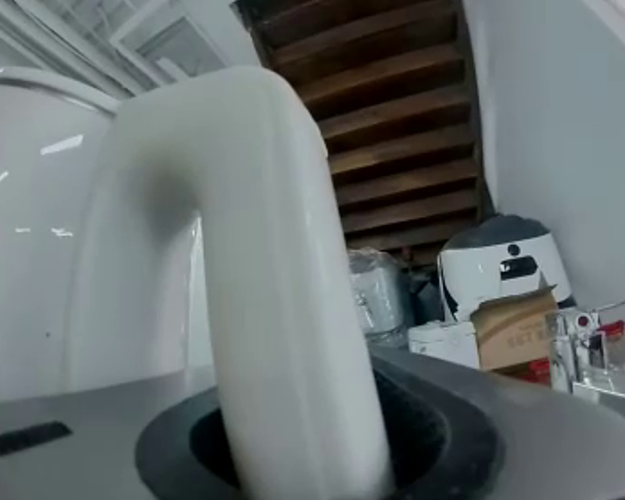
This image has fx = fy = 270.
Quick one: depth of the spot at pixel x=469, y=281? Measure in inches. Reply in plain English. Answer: The spot at pixel x=469, y=281 lies at roughly 43.2 inches from the camera.
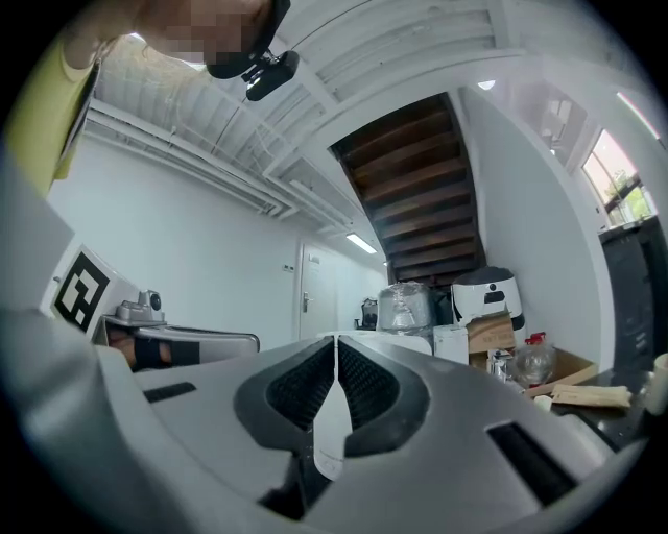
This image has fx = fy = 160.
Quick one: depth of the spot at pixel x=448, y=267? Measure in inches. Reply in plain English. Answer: The spot at pixel x=448, y=267 lies at roughly 81.6 inches from the camera.
